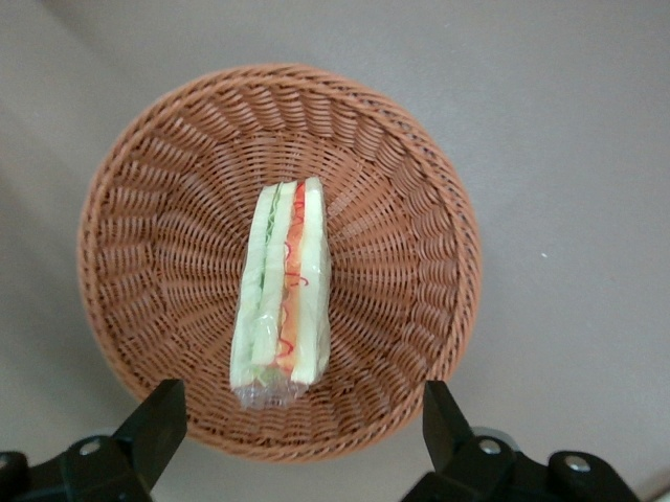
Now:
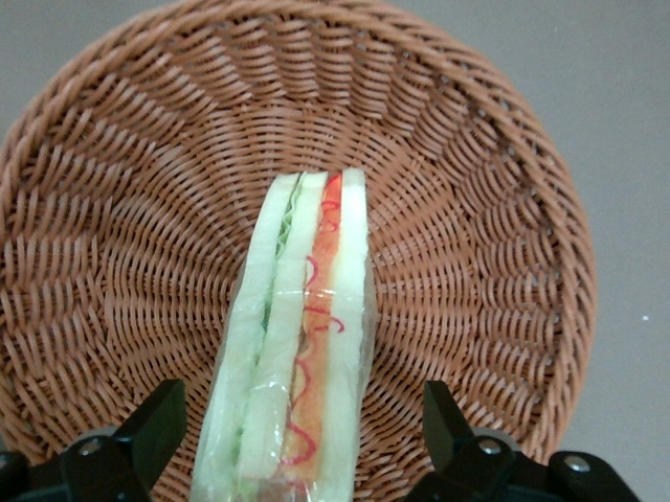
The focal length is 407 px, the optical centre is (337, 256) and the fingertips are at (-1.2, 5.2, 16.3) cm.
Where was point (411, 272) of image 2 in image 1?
[364, 241]
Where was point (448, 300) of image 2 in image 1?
[393, 258]
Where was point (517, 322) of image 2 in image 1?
[438, 267]
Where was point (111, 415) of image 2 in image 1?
[177, 359]
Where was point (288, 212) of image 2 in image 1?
[271, 213]
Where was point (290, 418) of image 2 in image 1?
[279, 335]
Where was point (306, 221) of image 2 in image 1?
[283, 218]
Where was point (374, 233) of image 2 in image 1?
[334, 218]
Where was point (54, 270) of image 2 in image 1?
[128, 267]
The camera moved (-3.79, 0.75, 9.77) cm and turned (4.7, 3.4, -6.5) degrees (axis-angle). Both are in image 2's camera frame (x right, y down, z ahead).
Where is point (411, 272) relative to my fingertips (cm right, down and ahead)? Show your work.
Match in image 1: (364, 241)
Lens distortion: small
Without the rotation = (364, 241) rotated by (-4.7, -3.4, 6.5) degrees = (339, 276)
Disparity in x = 339 - 411 = -72 px
Pixels from centre = 339 - 337 = 2 px
Depth = (focal length * move right - pixels from centre * move ahead) / disparity = (407 * (-3.79) - 2 * 9.77) / (-72) = (-1542.53 - 19.54) / (-72) = -1562.07 / (-72) = 21.7 cm
Right of the camera = (x - centre x) * depth / focal length = (411 - 337) * 21.7 / 407 = 3.9 cm
Down from the camera = (y - centre y) * depth / focal length = (272 - 256) * 21.7 / 407 = 0.9 cm
From the fingertips = (right, down, depth) - fingertips = (3.9, 0.9, 21.7) - (-1.2, 5.2, 16.3) = (5.1, -4.3, 5.4) cm
If I closed now, would that point be between the fingertips? no
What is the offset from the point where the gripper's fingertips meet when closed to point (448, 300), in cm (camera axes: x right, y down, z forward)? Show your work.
Match in image 1: (393, 258)
Lens distortion: small
Without the rotation = (393, 258) rotated by (-4.7, -3.4, 6.5) degrees = (366, 296)
Disparity in x = 366 - 448 = -82 px
Pixels from centre = 366 - 337 = 29 px
Depth = (focal length * move right - pixels from centre * move ahead) / disparity = (407 * (-3.79) - 29 * 9.77) / (-82) = (-1542.53 - 283.33) / (-82) = -1825.86 / (-82) = 22.3 cm
Right of the camera = (x - centre x) * depth / focal length = (448 - 337) * 22.3 / 407 = 6.1 cm
Down from the camera = (y - centre y) * depth / focal length = (300 - 256) * 22.3 / 407 = 2.4 cm
From the fingertips = (right, down, depth) - fingertips = (6.1, 2.4, 22.3) - (-1.2, 5.2, 16.3) = (7.3, -2.8, 6.0) cm
If I closed now, would that point be between the fingertips? no
